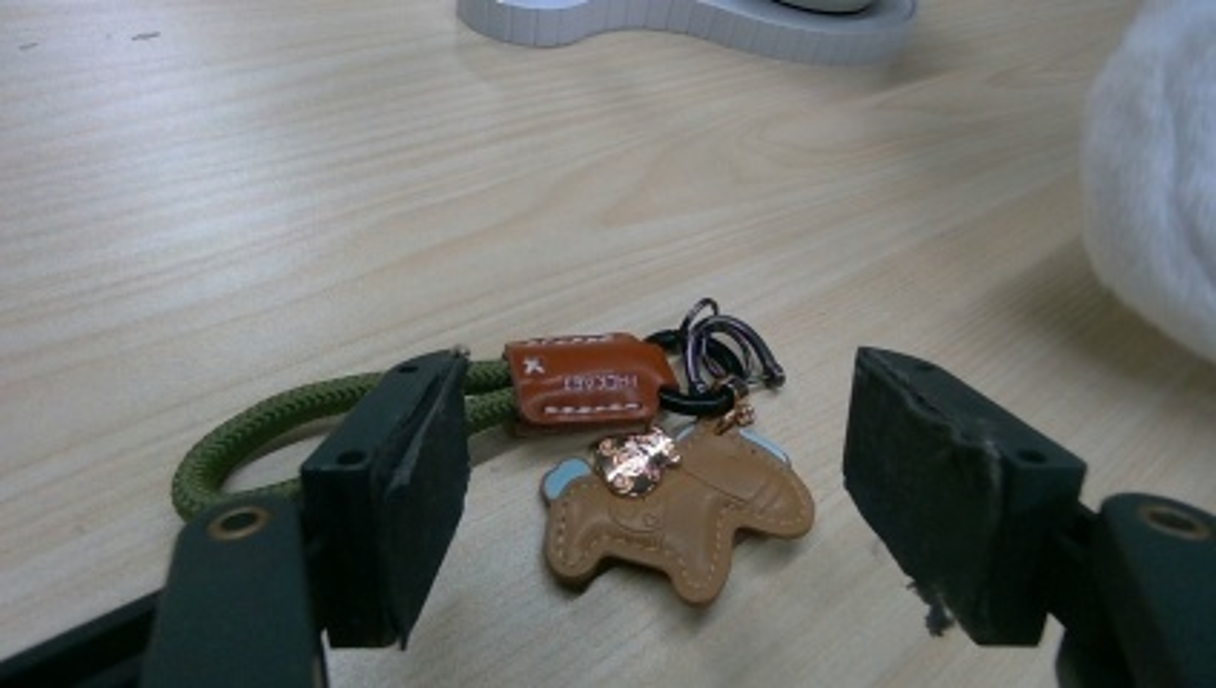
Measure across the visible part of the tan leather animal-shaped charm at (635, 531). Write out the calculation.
Real size ≈ 5.7 cm
Edge pixels: (546, 558), (802, 483)
Apparent size = √((802 - 546)² + (558 - 483)²) = 267 px
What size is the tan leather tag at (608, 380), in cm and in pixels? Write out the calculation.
Real size ≈ 3.7 cm
Edge pixels: (514, 387), (671, 376)
Apparent size = √((671 - 514)² + (387 - 376)²) = 157 px
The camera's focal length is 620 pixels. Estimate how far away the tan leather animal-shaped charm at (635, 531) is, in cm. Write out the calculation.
Depth = focal length × real size / apparent size = 620 × 5.7 / 267 = 13.2 cm
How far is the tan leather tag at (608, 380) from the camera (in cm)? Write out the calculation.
Depth = focal length × real size / apparent size = 620 × 3.7 / 157 = 14.6 cm
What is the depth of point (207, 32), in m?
0.224
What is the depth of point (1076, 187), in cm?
25.6
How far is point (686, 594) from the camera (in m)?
0.118
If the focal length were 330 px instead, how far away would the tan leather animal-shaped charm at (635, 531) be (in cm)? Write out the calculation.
Depth = focal length × real size / apparent size = 330 × 5.7 / 267 = 7.0 cm
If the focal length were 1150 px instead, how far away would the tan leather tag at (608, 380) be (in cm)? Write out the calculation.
Depth = focal length × real size / apparent size = 1150 × 3.7 / 157 = 27.1 cm
